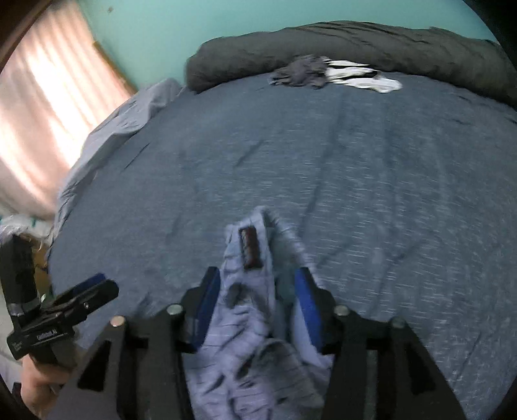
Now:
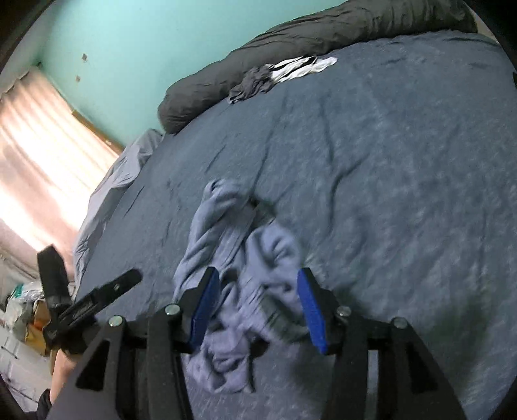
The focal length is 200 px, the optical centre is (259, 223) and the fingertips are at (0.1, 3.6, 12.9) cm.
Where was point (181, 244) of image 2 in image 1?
[195, 251]
